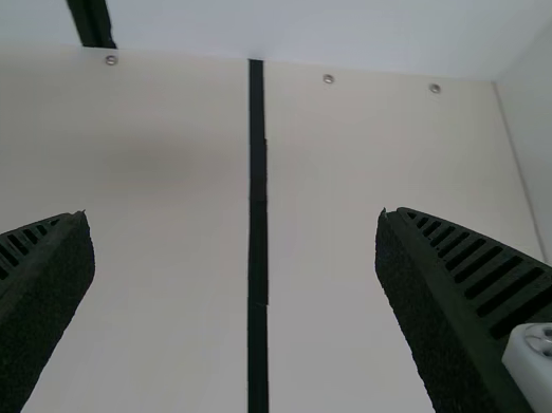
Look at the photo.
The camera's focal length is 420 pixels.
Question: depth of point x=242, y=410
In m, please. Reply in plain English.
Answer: The camera depth at point x=242, y=410 is 0.349 m.

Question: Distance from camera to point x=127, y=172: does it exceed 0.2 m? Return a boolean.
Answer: true

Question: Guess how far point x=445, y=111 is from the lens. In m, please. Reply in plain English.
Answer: The distance between the lens and point x=445, y=111 is 0.517 m.

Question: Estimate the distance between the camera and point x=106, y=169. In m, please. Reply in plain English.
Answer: Relative to the camera, point x=106, y=169 sits at a depth of 0.414 m.

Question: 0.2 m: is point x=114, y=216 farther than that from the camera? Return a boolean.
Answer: true

